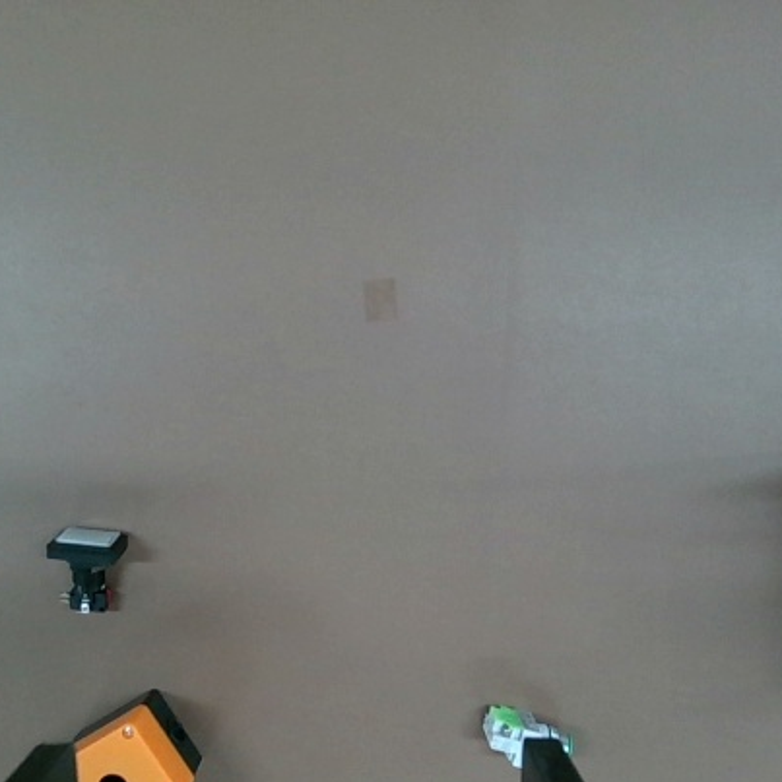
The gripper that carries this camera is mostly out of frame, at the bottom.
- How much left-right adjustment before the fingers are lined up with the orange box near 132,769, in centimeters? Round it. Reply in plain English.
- The left/right displacement of the orange box near 132,769 relative to the tool tip is 15 cm left.
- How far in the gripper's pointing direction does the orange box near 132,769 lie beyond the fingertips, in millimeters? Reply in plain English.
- To be level with the orange box near 132,769, the gripper must still advance 352 mm.
